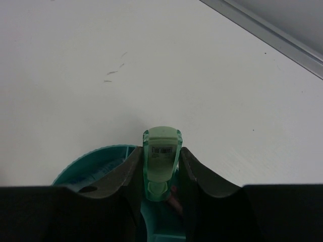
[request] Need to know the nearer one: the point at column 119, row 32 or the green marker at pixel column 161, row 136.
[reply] the green marker at pixel column 161, row 136
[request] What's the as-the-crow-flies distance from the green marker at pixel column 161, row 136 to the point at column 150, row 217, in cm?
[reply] 7.6 cm
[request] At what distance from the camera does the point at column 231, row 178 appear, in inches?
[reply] 10.3 in
